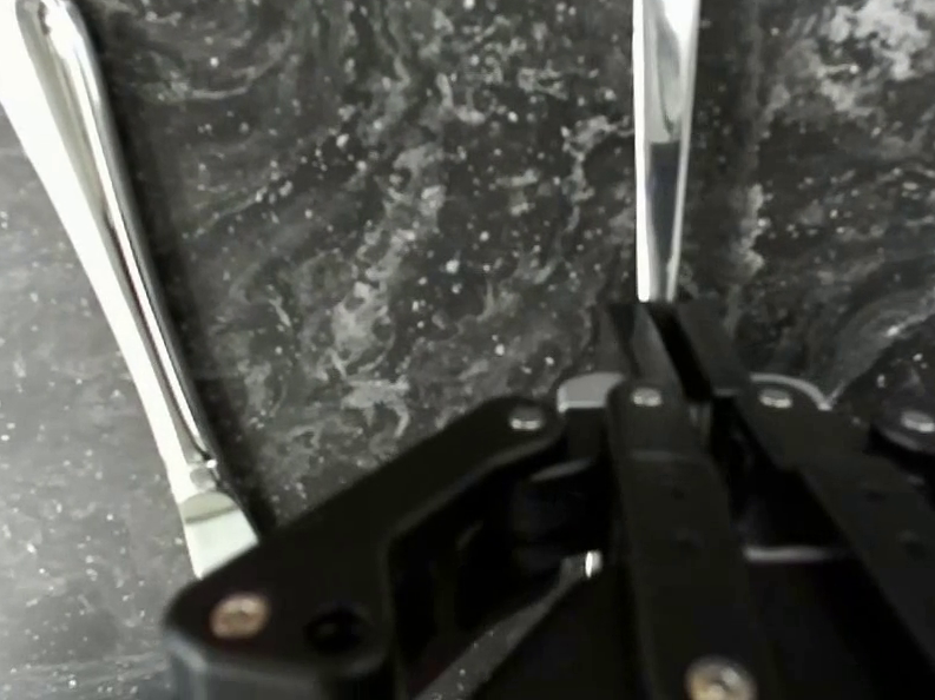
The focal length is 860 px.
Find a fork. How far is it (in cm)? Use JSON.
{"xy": [666, 64], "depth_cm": 16.6}
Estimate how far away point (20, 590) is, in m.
0.20
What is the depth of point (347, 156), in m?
0.18
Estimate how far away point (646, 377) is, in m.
0.14
